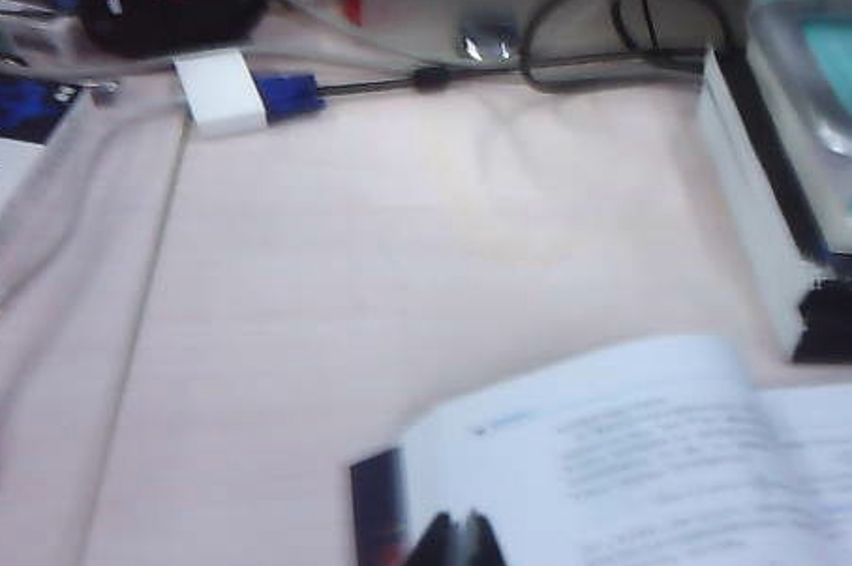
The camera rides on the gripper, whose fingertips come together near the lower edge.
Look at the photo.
what is distance of the book at <736, 501> to the camera
I need it in centimetres.
Answer: 30.6
Operator check: the book at <736, 501> left or right of TCP?
Answer: right
